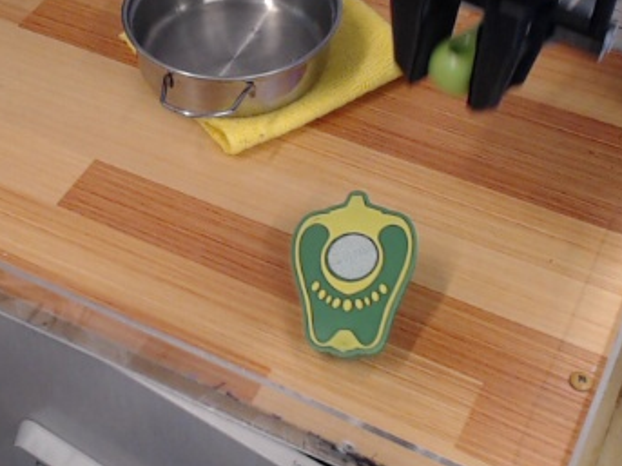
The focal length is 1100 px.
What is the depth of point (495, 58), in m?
0.396
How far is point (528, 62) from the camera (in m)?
0.417
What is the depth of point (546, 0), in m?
0.383
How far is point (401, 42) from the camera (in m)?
0.422
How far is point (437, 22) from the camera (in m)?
0.424
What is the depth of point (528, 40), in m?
0.387
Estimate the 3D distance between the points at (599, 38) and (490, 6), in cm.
4.1
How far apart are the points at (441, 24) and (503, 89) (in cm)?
4.0
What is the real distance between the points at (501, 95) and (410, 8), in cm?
4.6
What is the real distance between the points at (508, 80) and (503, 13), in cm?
2.8
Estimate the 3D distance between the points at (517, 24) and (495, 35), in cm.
1.0
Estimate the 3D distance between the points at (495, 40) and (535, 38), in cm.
1.4
